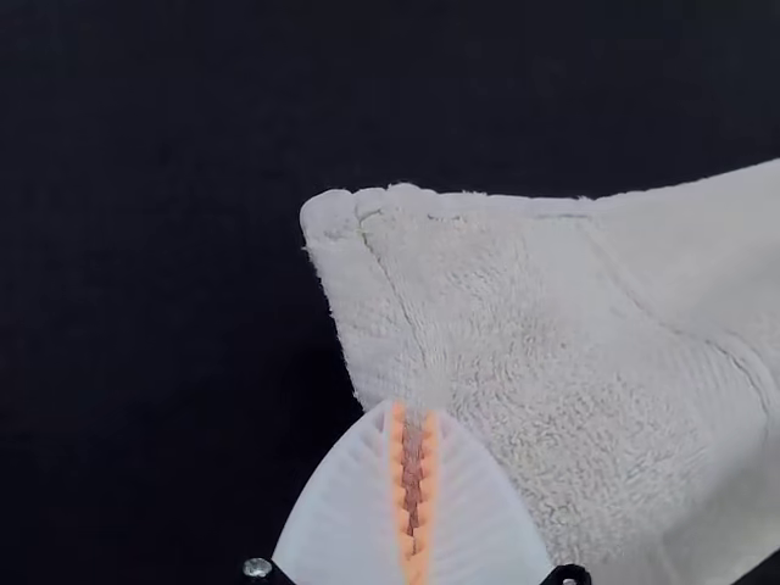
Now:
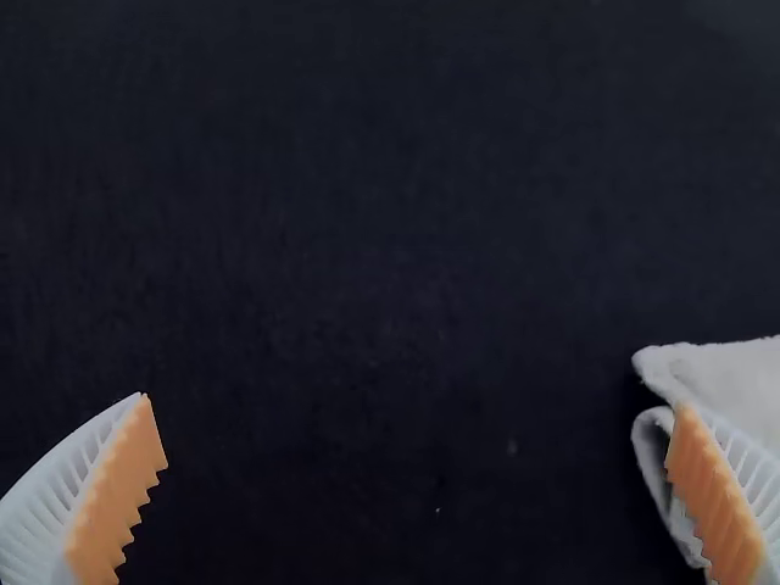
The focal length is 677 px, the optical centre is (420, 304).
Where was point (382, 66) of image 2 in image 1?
[139, 41]
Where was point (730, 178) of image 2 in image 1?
[640, 66]
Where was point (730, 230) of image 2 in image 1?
[647, 142]
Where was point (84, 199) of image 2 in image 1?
out of view
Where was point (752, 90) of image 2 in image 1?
out of view
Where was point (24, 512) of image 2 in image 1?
out of view
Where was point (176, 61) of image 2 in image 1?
out of view
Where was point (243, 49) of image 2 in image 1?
out of view
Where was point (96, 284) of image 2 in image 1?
out of view
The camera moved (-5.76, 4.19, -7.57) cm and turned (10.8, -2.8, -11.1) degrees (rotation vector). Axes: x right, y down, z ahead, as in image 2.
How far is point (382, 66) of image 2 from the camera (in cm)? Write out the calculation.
In image 1: (139, 41)
Lens distortion: too large to triangulate
Depth by eye: about 30.6 cm
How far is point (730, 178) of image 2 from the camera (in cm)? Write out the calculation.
In image 1: (640, 66)
Lens distortion: too large to triangulate
Depth by eye: about 35.2 cm
